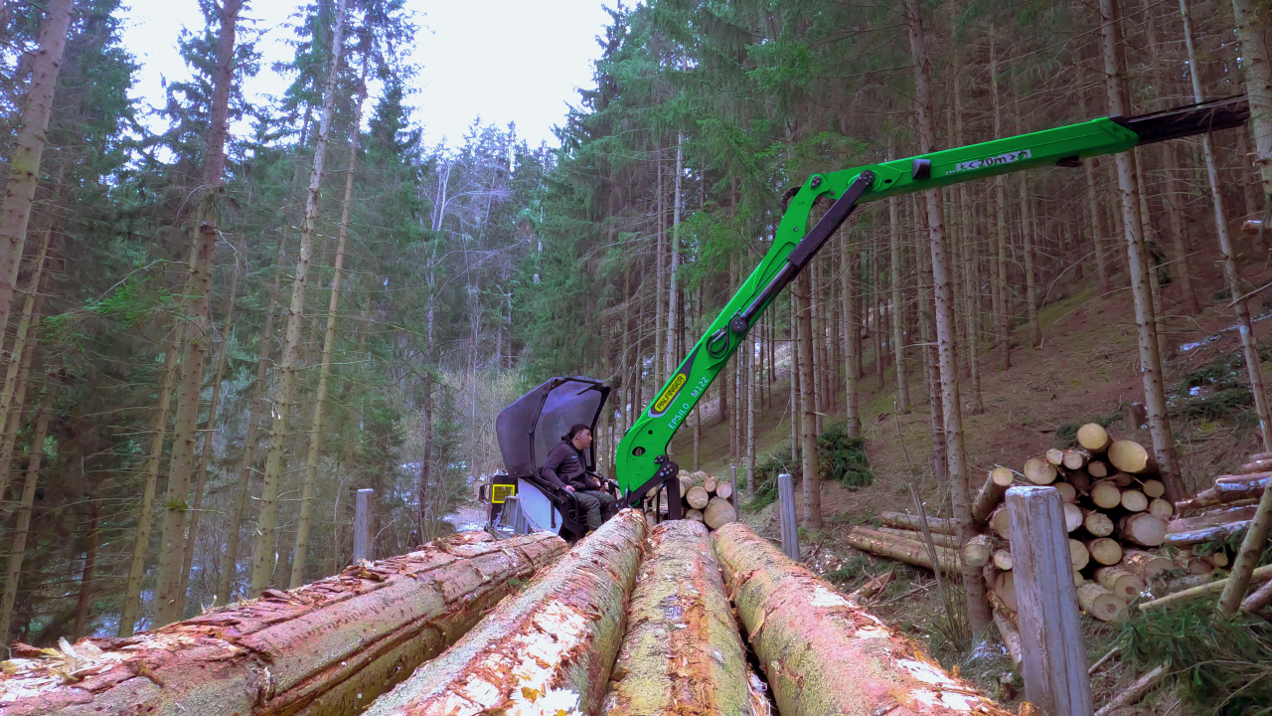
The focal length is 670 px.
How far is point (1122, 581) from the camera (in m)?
5.191
